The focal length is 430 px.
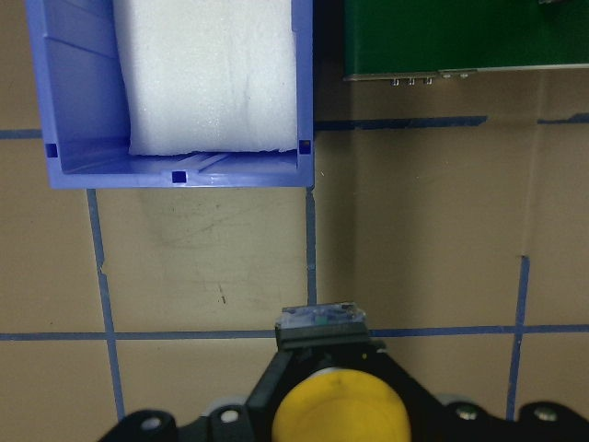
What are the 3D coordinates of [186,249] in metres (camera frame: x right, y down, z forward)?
(-0.125, 0.032, 0.475)

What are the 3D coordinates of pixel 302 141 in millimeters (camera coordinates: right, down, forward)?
(3, -58, 312)

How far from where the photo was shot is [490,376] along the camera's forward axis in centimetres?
50.7

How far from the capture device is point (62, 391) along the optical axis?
1.715 ft

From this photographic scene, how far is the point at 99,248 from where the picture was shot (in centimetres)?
47.7

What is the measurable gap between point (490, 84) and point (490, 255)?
0.182 meters

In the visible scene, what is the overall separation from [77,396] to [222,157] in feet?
1.189

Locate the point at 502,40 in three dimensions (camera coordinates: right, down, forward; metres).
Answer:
(0.172, -0.152, 0.359)

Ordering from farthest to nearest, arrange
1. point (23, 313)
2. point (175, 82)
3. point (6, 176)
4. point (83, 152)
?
point (23, 313)
point (6, 176)
point (175, 82)
point (83, 152)

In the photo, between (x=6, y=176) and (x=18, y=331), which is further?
(x=18, y=331)

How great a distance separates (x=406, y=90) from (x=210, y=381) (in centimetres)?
40.0

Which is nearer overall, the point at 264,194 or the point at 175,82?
the point at 175,82

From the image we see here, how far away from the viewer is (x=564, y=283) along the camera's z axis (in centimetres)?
47.7

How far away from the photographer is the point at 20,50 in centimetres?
42.6

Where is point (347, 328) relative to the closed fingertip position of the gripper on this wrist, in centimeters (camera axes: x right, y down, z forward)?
(0.7, -1.6, 0.7)

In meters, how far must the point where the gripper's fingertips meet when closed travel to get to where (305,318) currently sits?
0.026

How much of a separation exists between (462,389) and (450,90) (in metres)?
0.348

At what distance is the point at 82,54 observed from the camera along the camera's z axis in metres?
0.350

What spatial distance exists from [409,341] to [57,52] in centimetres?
44.7

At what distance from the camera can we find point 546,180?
1.474ft

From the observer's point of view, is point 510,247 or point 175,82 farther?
point 510,247

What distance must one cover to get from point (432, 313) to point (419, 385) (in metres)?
0.383

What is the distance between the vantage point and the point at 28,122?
0.443 m

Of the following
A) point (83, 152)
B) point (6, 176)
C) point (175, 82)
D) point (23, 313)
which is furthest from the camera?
point (23, 313)

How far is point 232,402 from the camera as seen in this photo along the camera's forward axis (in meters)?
0.118

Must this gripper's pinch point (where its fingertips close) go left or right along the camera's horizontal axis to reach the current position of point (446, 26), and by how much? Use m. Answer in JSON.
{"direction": "right", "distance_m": 0.112}

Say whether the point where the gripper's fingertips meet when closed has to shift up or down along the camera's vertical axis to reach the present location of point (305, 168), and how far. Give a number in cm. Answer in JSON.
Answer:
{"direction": "up", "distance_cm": 9.7}
